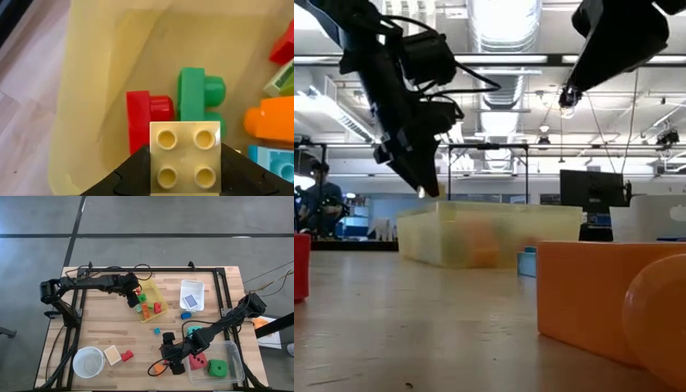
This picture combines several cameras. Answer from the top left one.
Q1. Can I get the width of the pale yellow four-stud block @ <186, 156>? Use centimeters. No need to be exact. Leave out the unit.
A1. 3

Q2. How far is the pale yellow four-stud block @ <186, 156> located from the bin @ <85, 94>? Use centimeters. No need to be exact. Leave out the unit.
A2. 15

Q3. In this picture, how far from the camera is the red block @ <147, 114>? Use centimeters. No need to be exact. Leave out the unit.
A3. 17

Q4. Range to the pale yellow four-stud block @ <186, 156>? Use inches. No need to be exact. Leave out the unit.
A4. 4

